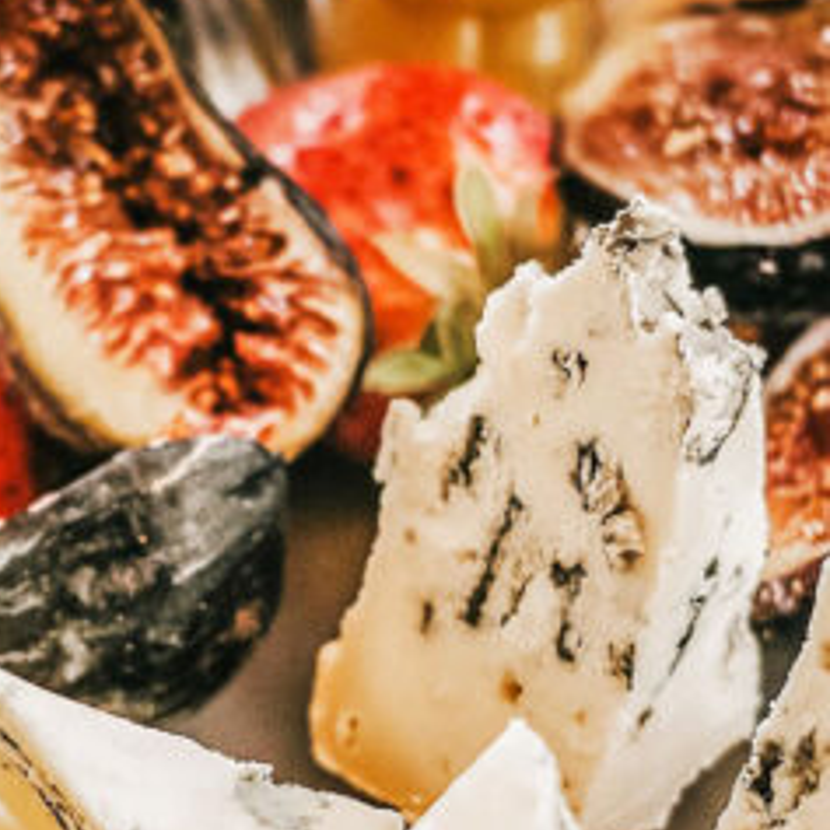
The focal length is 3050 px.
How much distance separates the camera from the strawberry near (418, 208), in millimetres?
Approximately 304 mm.

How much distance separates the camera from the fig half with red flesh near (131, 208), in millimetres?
Approximately 305 mm.

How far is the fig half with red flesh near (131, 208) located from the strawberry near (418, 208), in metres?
~0.029 m

